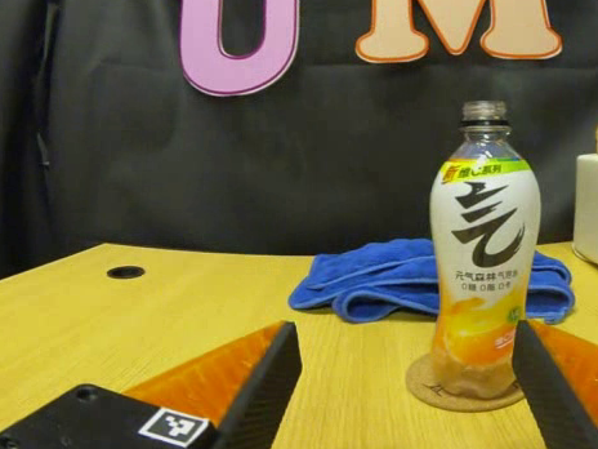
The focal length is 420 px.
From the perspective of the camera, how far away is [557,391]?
0.089m

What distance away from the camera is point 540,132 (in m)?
0.620

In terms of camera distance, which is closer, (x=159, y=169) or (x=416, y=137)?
(x=416, y=137)

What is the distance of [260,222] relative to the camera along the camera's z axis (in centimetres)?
79.9

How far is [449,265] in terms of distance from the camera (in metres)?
0.219

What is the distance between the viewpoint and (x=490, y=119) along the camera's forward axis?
0.202 metres

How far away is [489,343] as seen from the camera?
215 mm

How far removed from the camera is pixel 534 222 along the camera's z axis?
198 mm

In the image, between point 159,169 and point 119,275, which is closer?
point 119,275

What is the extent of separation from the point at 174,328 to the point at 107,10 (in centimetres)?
83.9

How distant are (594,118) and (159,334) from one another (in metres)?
0.770

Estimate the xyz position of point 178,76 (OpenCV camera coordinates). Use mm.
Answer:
(-266, -326, 786)

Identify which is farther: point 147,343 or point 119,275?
point 119,275

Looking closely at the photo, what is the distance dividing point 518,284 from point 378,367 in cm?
13.6

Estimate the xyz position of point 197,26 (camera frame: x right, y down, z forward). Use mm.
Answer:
(-237, -443, 755)

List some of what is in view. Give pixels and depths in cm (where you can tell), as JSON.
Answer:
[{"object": "blue towel", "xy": [391, 280], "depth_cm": 40.1}, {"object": "water bottle", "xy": [485, 244]}, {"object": "round coaster", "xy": [429, 389], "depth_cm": 24.6}]

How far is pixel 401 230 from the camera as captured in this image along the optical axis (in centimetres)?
73.2

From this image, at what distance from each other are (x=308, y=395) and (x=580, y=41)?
0.765 m
